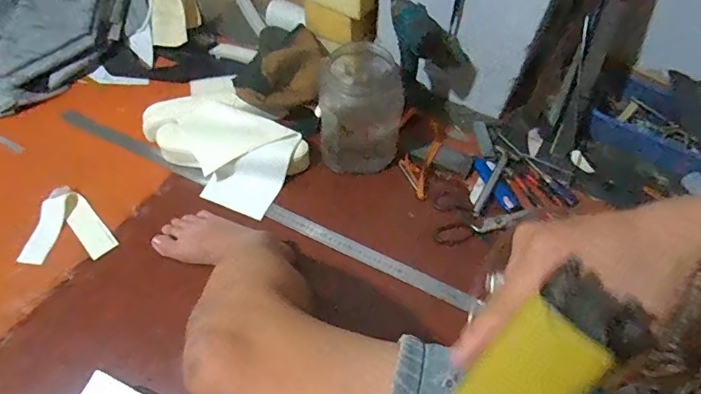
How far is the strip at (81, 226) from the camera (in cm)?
82.9
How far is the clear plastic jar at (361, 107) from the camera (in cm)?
87.8
